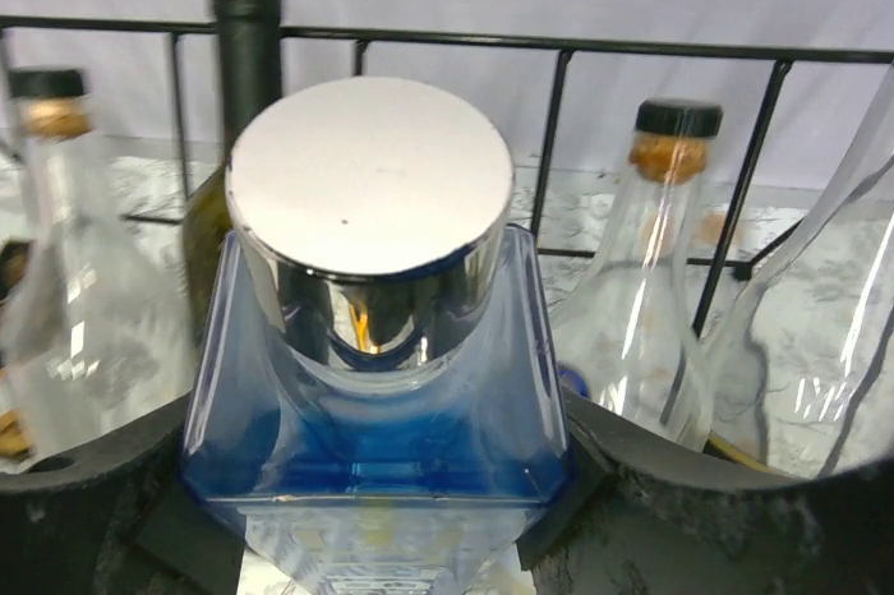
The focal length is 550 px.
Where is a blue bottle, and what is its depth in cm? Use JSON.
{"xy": [376, 457], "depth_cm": 8.4}
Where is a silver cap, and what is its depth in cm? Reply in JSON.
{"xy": [372, 166], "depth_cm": 7.2}
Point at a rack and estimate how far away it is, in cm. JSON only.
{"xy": [778, 55], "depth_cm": 21.3}
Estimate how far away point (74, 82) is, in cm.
22.5
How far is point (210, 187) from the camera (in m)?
0.241
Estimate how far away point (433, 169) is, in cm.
7.2
